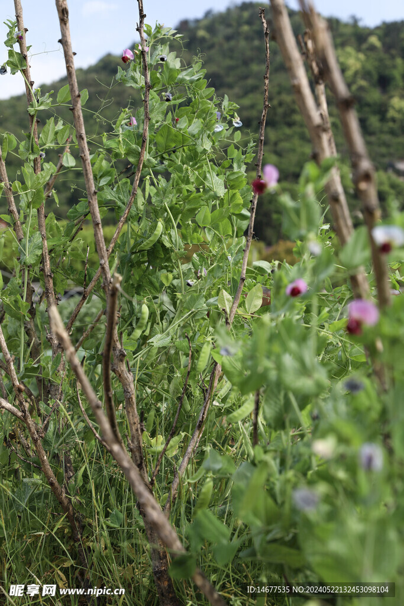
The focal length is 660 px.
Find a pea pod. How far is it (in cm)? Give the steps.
Pixel: (204, 495)
Opposite edges: (199, 510), (210, 477)
Apparent size = √((210 − 199)² + (510 − 477)²) = 35 px
True size ≈ 4.8 cm
Depth = focal length × true size / apparent size = 660 × 4.8 / 35 = 90.5 cm
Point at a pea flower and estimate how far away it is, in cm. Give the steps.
Pixel: (361, 316)
Opposite edges: (348, 332), (371, 302)
Apparent size = √((371 − 348)² + (332 − 302)²) = 38 px
True size ≈ 3.9 cm
Depth = focal length × true size / apparent size = 660 × 3.9 / 38 = 67.7 cm
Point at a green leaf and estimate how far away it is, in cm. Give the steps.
Pixel: (356, 250)
Opposite edges: (348, 269), (365, 226)
Apparent size = √((365 − 348)² + (269 − 226)²) = 46 px
True size ≈ 5.0 cm
Depth = focal length × true size / apparent size = 660 × 5.0 / 46 = 71.7 cm
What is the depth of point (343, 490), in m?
0.728
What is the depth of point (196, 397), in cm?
134.4
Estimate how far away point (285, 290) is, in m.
0.801
